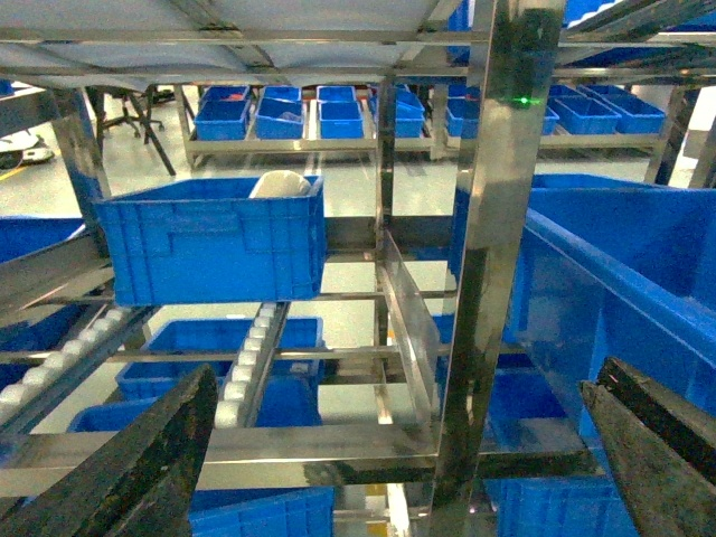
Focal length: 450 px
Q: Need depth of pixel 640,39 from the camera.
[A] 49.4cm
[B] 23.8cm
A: A
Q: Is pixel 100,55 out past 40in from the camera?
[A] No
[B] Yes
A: A
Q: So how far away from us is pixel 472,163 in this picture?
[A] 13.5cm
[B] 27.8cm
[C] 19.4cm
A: B
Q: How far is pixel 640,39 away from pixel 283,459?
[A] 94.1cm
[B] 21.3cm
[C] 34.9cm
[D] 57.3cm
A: D
